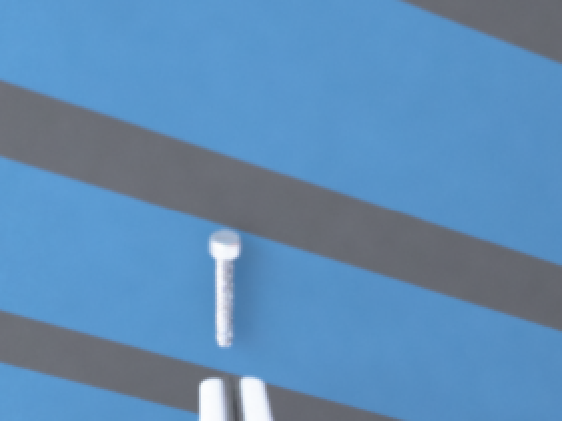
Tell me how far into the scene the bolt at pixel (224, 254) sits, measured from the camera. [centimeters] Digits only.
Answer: 15.0
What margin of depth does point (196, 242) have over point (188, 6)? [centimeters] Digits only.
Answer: 2.4
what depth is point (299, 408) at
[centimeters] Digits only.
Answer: 18.2
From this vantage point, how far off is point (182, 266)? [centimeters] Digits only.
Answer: 15.7
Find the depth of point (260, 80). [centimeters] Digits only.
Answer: 13.8
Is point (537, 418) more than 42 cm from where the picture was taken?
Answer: No
